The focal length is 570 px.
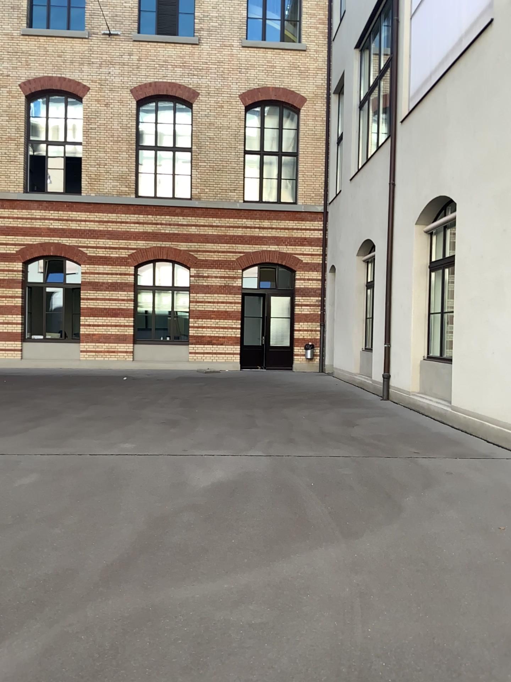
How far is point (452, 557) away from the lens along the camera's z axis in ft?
11.0

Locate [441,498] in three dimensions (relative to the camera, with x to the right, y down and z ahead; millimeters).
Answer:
(1463, 1256, 4488)

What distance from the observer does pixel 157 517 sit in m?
3.95

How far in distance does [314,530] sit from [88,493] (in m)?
1.82

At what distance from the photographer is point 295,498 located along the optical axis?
4.41m

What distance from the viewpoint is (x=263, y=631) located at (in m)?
2.54

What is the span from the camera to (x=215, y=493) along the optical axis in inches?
177

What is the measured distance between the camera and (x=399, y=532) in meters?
3.72

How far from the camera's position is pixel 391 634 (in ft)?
8.26

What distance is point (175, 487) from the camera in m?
4.61

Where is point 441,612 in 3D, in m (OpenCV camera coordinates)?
(0.88, 1.30, 2.70)

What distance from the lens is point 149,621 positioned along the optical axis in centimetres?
261

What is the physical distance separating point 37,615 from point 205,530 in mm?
1276

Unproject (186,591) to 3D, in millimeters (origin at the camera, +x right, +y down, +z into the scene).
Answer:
(-357, 1281, 2887)

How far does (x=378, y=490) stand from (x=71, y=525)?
7.80 feet
